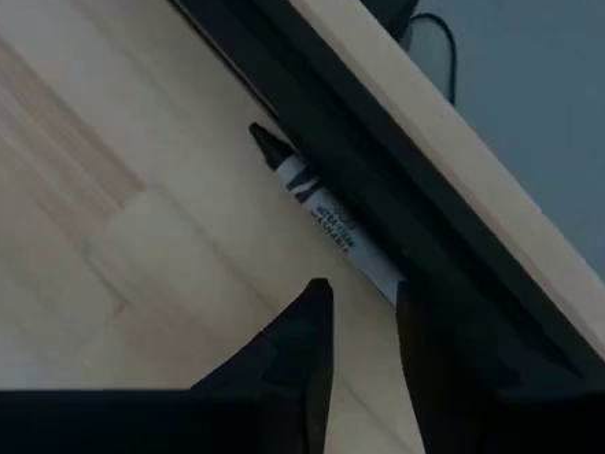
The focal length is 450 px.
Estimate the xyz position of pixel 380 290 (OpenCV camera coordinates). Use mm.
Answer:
(21, 17, 120)

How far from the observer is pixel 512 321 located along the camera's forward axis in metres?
0.108

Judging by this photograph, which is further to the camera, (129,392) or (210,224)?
(210,224)

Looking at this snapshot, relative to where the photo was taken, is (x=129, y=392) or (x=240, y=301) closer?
(x=129, y=392)

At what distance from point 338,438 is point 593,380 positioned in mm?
68

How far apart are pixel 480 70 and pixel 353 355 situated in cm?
8.7

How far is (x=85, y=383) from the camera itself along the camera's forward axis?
12.5 cm

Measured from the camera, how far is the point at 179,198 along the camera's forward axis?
0.412 ft

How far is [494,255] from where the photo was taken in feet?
0.354

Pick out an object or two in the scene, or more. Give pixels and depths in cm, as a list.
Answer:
- grey crayon [329, 218]: 12.0 cm
- black frame rail [336, 103]: 10.9 cm

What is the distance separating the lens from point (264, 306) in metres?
0.125

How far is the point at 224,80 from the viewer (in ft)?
0.414

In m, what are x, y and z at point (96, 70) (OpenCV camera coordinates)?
(-0.057, -0.043, 0.126)

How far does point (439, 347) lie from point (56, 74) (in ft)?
0.398

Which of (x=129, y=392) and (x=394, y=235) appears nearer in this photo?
(x=129, y=392)

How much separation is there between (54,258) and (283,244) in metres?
0.062

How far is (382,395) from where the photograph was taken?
0.409 feet

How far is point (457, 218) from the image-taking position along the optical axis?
0.108 metres
